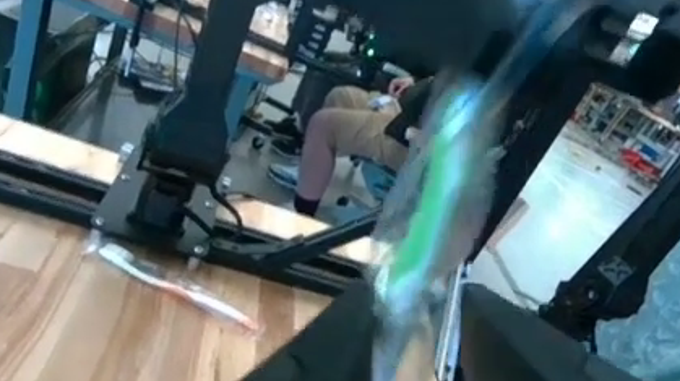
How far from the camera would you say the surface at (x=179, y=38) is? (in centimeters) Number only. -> 154.2
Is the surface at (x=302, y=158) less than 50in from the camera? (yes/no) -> No.
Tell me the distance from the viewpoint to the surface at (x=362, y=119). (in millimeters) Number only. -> 2366
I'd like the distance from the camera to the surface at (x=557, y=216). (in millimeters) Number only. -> 4019
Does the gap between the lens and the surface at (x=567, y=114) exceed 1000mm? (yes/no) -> No.
